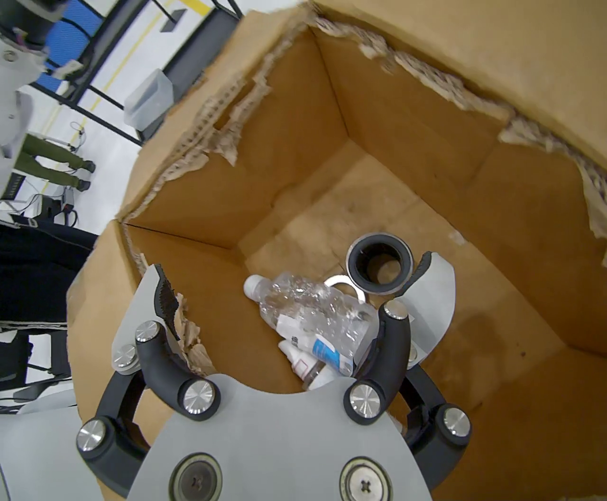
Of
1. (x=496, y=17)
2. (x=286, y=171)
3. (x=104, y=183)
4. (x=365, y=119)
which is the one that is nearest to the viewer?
(x=496, y=17)

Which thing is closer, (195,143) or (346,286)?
(195,143)

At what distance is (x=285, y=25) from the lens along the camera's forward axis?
0.158 metres

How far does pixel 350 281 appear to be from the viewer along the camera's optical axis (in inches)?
9.81

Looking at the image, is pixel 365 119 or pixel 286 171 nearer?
pixel 365 119

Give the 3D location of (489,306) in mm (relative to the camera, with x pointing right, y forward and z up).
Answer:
(184, 198, -61)

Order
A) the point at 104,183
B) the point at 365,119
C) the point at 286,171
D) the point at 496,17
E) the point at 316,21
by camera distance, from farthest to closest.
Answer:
the point at 104,183 > the point at 286,171 > the point at 365,119 > the point at 316,21 > the point at 496,17

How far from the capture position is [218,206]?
0.843ft

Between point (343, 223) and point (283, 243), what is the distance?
0.272ft

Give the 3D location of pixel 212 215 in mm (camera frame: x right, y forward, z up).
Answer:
(-93, 263, 30)

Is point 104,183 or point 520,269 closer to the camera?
point 520,269

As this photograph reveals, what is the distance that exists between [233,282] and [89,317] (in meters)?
0.136

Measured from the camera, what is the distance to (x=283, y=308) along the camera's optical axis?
0.780 ft

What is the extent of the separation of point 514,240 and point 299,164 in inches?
8.62

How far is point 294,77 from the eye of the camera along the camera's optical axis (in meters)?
0.187

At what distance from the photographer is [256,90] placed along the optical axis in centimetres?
17.9

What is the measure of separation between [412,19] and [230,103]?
13.2 cm

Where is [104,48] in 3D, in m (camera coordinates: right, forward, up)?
(-0.703, 0.780, 0.725)

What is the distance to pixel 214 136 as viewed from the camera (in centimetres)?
19.1

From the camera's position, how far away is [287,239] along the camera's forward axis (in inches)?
11.94

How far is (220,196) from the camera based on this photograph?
0.247m

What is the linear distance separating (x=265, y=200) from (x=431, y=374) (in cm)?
26.4

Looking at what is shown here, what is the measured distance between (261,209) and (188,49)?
1.266 meters
